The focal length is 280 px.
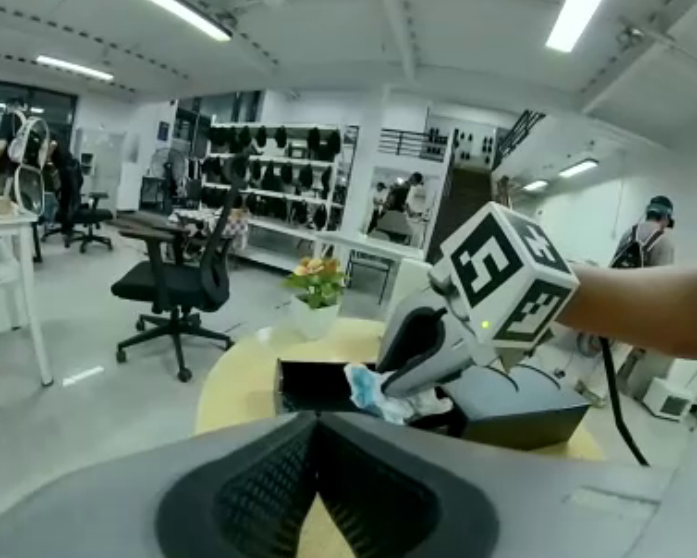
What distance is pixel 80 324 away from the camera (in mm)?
1321

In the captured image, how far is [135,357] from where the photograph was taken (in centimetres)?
125.5

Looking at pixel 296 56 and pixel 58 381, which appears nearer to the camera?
pixel 58 381

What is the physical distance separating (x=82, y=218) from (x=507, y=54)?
5271mm

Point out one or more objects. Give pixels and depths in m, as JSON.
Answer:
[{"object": "packet", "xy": [372, 392], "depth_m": 0.275}]

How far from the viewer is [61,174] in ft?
7.52

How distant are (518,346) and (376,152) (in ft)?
11.71

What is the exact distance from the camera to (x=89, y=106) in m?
3.37

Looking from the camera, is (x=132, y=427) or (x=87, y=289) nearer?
(x=132, y=427)

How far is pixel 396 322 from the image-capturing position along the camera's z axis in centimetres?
29.3

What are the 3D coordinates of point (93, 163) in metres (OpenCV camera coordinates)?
(-4.643, -2.191, 3.692)

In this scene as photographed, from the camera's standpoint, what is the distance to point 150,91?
3.92 m

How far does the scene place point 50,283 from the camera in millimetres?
1611

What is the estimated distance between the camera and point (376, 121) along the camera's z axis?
3.29 meters

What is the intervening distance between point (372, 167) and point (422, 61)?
4.731 feet

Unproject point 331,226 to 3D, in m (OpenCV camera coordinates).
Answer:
(-0.196, -0.646, 3.374)

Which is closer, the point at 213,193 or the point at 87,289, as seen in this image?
the point at 87,289

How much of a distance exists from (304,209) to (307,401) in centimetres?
309.7
